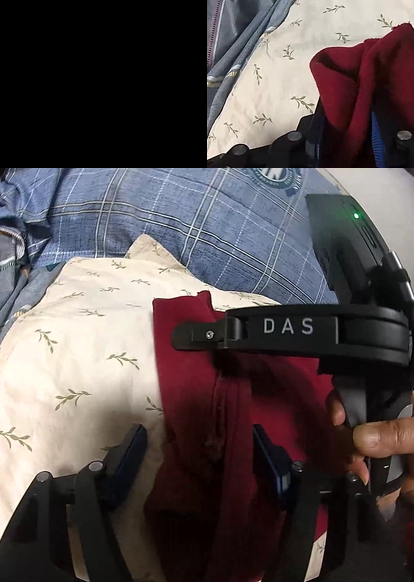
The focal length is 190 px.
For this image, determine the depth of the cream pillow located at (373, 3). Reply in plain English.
The estimated depth of the cream pillow located at (373, 3) from the camera is 0.176 meters.

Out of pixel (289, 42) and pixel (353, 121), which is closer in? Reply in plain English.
Depth-wise, of pixel (289, 42) and pixel (353, 121), the nearer is pixel (353, 121).

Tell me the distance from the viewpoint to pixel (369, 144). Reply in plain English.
The z-distance from the camera to pixel (369, 144) is 0.097 meters.

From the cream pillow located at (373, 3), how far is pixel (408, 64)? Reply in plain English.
Pixel (408, 64) lies at a distance from the cream pillow located at (373, 3) of about 0.104 meters.

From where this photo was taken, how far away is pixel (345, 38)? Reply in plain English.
Pixel (345, 38) sits 0.169 meters from the camera.

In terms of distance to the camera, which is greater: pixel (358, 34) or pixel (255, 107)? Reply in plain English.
Of pixel (358, 34) and pixel (255, 107), the one with the larger depth is pixel (255, 107).

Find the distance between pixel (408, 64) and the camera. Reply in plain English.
Pixel (408, 64) is at a depth of 0.104 meters.

